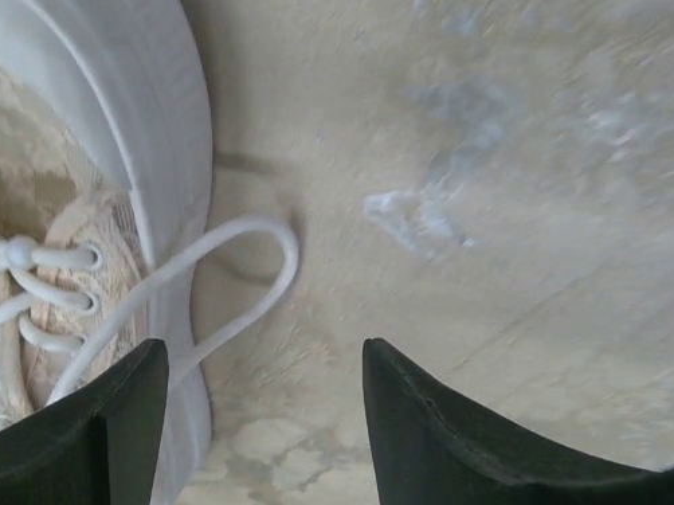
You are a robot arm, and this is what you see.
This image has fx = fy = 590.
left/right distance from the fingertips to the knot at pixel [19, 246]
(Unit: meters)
0.069 m to the left
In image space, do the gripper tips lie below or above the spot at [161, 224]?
below
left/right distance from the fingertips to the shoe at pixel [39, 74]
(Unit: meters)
0.053 m to the left
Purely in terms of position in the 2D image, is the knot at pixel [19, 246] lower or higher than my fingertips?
higher
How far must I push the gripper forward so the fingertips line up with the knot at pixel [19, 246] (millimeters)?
30 mm
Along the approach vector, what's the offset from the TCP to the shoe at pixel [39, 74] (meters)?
0.044 m
